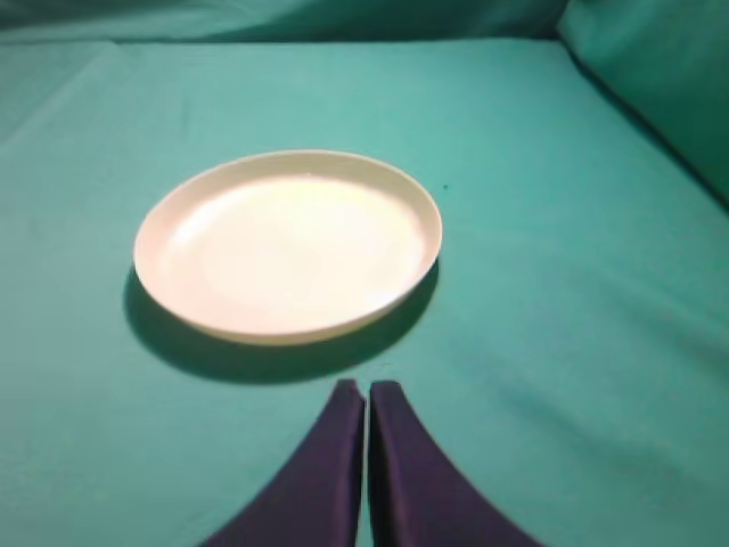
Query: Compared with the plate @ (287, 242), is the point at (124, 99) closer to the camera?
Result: No.
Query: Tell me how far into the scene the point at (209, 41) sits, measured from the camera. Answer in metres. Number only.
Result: 0.609
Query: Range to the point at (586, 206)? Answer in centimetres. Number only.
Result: 38.1
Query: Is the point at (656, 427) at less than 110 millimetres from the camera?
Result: No.
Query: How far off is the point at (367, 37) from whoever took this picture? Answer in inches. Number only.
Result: 24.0
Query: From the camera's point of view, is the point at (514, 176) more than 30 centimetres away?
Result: Yes.
